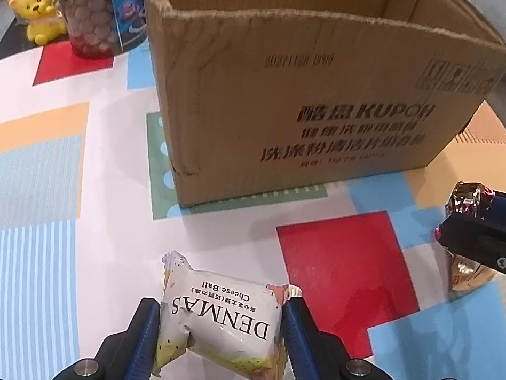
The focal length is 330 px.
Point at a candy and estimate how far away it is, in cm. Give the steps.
Position in the image: (223, 318)
Endpoints: (161, 312), (283, 342)
Size in pixels = √((283 − 161)² + (342 − 312)²) = 126 px
Real size ≈ 4.3 cm
Distance from the camera = focal length × real size / size in pixels = 330 × 4.3 / 126 = 11.3 cm
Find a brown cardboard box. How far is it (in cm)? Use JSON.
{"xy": [306, 60], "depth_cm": 12.8}
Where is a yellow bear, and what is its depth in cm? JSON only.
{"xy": [33, 5], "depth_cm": 28.9}
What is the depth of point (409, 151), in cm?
22.6
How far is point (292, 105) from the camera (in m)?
0.156
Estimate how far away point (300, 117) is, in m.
0.167
